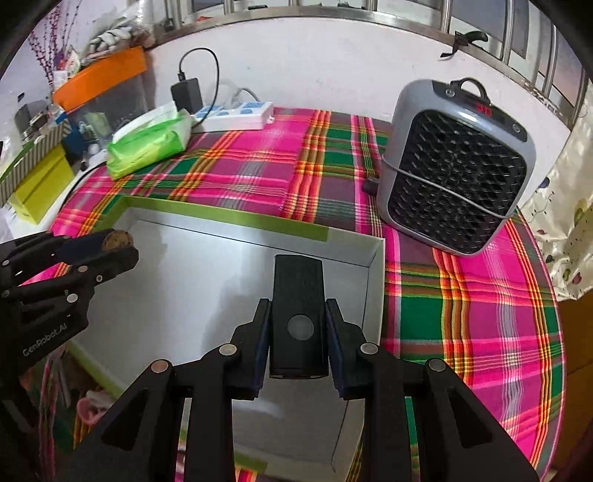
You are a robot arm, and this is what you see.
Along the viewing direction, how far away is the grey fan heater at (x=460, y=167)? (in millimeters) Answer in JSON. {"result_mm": 116}
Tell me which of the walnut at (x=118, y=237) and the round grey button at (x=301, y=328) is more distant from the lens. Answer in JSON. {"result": "walnut"}
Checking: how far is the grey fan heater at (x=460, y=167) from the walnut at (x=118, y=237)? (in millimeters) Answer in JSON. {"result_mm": 242}
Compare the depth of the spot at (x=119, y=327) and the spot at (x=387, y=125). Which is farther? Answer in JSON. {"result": "spot at (x=387, y=125)"}
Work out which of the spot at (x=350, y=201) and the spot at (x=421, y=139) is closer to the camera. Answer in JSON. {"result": "spot at (x=421, y=139)"}
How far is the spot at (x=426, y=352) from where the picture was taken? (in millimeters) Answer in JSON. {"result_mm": 128}
